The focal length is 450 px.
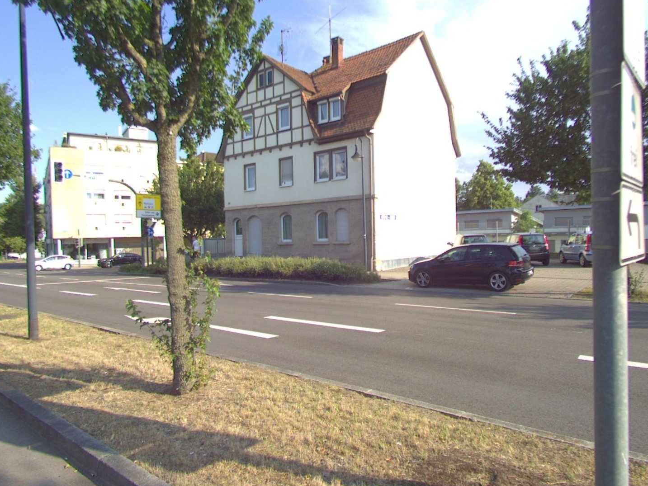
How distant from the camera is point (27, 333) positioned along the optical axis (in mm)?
7894

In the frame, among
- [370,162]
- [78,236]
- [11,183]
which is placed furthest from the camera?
[78,236]

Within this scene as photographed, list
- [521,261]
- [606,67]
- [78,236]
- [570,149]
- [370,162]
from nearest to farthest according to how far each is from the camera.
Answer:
[606,67]
[570,149]
[521,261]
[370,162]
[78,236]

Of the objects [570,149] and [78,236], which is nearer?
[570,149]

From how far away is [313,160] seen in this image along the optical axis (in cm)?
2335

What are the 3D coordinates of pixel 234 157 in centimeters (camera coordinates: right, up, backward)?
(-540, 501, -2715)

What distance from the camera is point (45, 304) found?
45.6 feet

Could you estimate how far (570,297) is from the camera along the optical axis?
41.1 feet

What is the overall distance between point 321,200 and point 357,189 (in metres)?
2.32

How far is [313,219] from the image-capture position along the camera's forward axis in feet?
76.8

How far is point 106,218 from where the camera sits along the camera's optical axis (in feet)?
172

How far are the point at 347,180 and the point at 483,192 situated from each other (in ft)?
205

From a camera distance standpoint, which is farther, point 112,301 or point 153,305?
point 112,301

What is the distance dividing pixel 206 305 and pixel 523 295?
9.31 metres

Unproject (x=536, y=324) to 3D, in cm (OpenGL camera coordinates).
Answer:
(404, -151, -858)

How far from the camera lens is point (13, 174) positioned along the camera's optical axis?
11566 millimetres

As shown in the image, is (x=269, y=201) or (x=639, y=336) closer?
(x=639, y=336)

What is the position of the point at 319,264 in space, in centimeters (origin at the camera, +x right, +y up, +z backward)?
(-17, -89, -1900)

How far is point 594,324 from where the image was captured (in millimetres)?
8585

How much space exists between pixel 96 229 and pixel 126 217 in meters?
3.51

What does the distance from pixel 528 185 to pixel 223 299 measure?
10.8m

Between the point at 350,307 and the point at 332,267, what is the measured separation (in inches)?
273

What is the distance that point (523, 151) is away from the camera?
14.1 m
